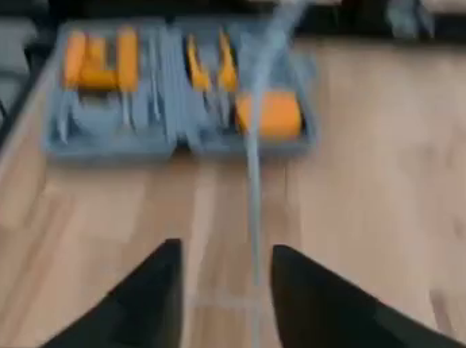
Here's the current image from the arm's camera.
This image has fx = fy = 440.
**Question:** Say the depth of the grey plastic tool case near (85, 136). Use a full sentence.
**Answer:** Relative to the camera, the grey plastic tool case sits at a depth of 0.392m.

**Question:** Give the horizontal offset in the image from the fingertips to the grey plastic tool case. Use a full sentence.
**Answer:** The side offset from the fingertips to the grey plastic tool case works out to 0.103m to the left.

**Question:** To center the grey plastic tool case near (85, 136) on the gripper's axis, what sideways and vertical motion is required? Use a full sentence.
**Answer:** Aligning the claw with the grey plastic tool case near (85, 136) in gripper coordinates takes 0.103m to the left and 0.041m down.

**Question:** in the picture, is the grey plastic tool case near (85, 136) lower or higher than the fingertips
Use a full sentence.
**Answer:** In the picture, the grey plastic tool case near (85, 136) appears higher than the fingertips.

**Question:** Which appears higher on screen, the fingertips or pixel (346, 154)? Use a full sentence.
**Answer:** Pixel (346, 154) is higher in the photo.

